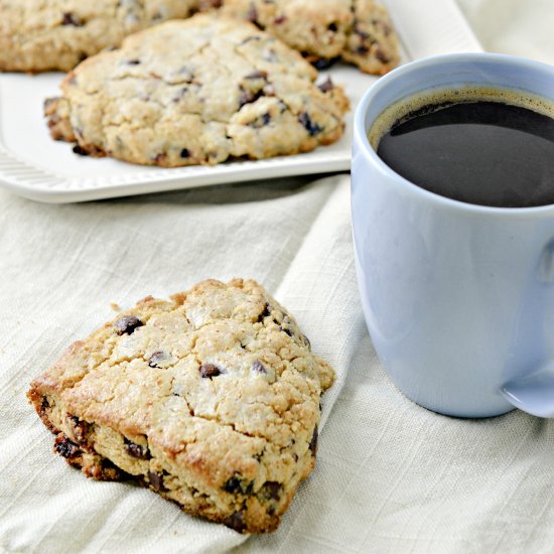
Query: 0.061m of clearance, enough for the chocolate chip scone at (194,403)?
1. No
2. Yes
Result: 1. No
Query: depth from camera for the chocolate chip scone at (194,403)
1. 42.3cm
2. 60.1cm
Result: 1. 42.3cm
